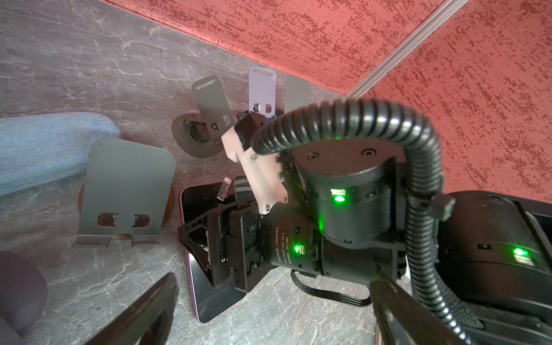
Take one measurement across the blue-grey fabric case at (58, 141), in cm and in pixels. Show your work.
Real size: about 6.4 cm
Opposite edges: (56, 113), (61, 178)
Size in the image = sqrt((61 - 56)^2 + (178 - 113)^2) = 65 px
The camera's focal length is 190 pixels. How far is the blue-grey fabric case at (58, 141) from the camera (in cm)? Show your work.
Depth = focal length * real size / size in the image = 190 * 6.4 / 65 = 18.7 cm
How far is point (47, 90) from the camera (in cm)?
24.1
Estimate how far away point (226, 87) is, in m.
0.420
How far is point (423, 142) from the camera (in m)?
0.068
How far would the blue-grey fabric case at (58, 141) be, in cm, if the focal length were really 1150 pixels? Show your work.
Depth = focal length * real size / size in the image = 1150 * 6.4 / 65 = 113.2 cm
